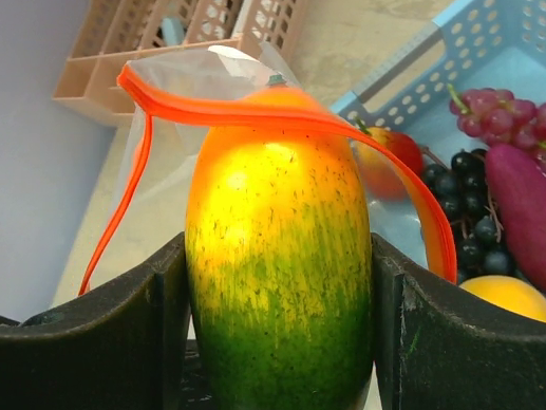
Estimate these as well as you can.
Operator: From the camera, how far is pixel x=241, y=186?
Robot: about 11.2 centimeters
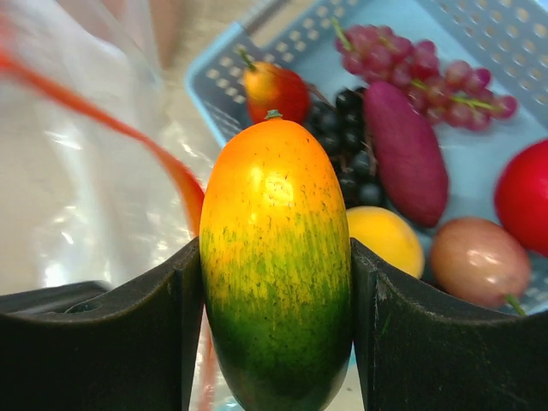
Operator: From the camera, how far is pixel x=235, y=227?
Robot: about 10.8 centimeters
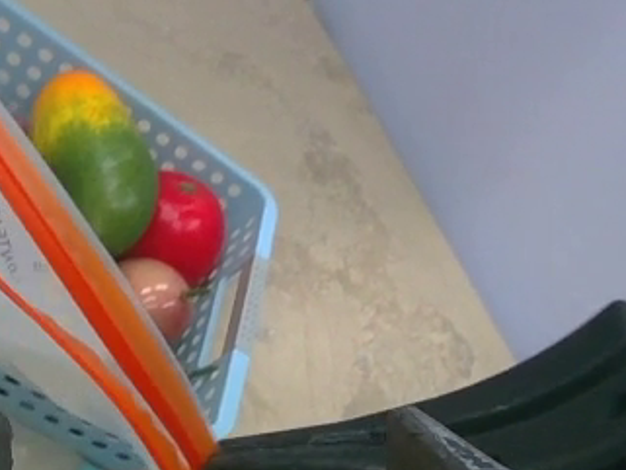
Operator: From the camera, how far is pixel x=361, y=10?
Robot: about 98.2 centimeters
